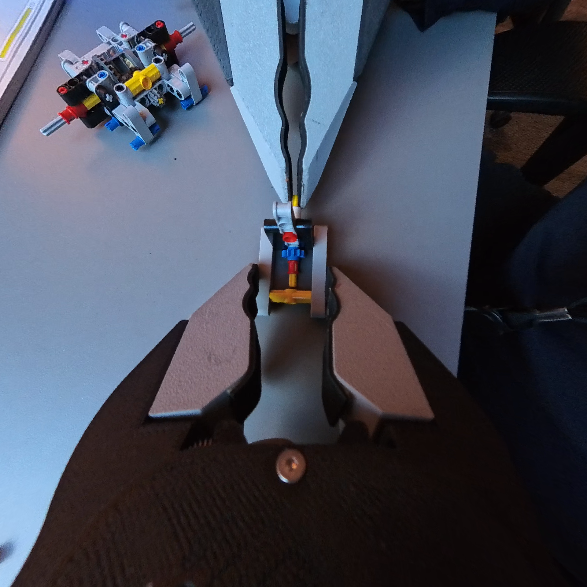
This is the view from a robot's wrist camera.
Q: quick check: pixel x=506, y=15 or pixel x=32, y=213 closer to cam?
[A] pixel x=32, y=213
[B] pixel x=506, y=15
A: A
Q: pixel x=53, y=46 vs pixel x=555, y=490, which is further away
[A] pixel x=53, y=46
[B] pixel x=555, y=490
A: A
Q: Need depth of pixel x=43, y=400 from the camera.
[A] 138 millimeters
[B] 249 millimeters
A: A
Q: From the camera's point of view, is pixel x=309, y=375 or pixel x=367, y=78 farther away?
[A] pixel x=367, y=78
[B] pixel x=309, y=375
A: A
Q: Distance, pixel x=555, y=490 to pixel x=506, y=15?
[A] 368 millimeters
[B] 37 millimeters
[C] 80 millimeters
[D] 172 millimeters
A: A
